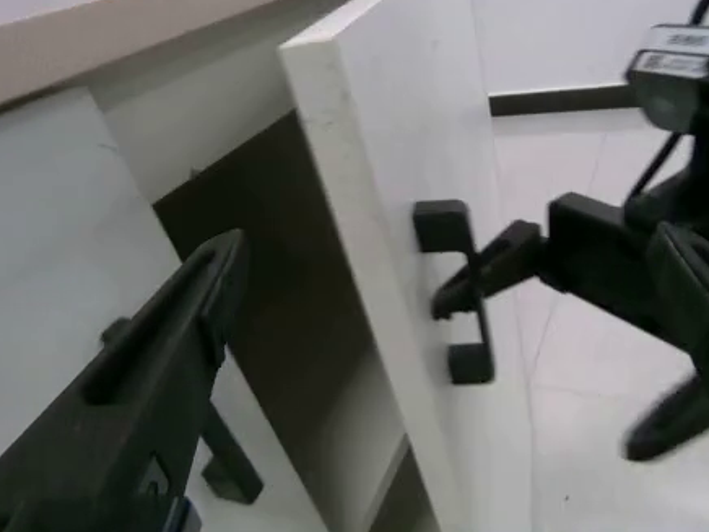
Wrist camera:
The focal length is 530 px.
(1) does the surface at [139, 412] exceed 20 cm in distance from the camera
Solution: Nope.
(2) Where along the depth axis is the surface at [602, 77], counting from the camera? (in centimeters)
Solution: 169.0 cm.
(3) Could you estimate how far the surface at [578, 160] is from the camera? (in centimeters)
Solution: 154.7 cm.
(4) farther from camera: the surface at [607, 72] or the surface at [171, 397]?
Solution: The surface at [607, 72].
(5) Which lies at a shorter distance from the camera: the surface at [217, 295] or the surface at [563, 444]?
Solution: The surface at [217, 295].
